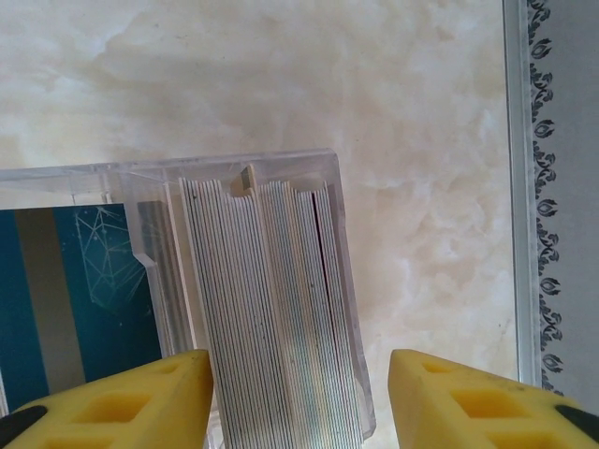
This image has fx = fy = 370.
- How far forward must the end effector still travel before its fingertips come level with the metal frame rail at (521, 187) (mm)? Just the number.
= 186
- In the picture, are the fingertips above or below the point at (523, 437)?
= above
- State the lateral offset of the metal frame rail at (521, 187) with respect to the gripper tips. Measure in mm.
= right 164
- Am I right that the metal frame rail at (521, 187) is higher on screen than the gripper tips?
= yes
